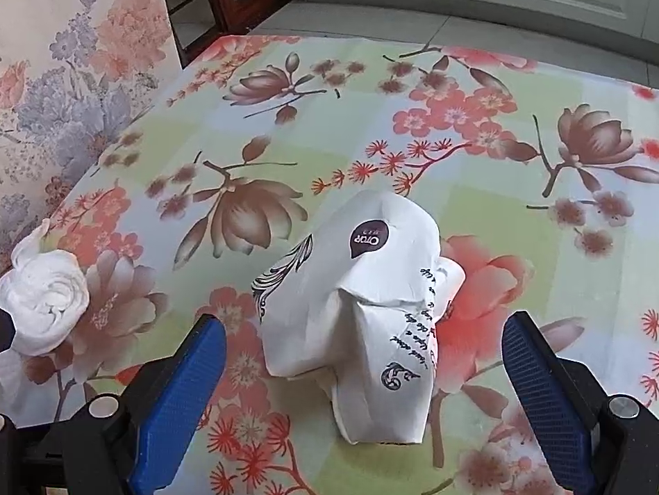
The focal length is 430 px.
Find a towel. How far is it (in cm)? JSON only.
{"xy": [43, 295], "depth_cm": 15.7}
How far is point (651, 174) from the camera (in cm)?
18.9
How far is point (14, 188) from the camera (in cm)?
37.5
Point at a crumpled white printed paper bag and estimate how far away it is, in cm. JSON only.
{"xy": [362, 309], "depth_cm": 12.0}
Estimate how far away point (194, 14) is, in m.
1.701
